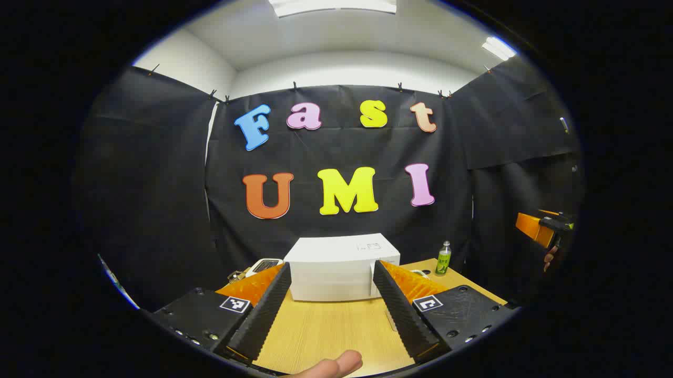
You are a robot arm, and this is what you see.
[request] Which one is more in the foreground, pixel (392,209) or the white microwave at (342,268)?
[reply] The white microwave at (342,268)
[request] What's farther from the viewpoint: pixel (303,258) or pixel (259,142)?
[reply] Pixel (259,142)
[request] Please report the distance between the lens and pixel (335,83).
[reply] 97.5 cm
